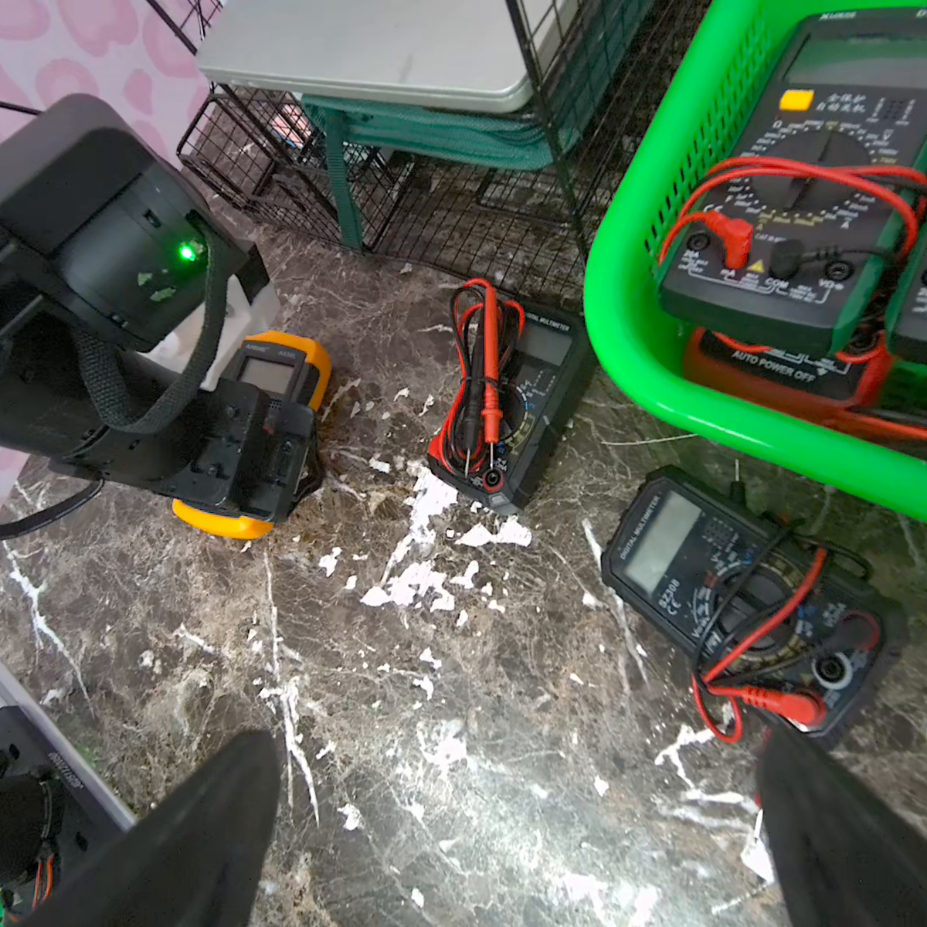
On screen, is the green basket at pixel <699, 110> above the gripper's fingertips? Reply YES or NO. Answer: YES.
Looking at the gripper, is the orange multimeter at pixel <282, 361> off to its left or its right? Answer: Left.
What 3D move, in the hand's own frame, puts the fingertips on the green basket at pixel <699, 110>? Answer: Right by 8.2 cm / up by 11.7 cm / forward by 21.7 cm.
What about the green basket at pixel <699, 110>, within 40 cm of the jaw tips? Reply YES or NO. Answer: YES.
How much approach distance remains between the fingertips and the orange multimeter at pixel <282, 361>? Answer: ~30.3 cm.
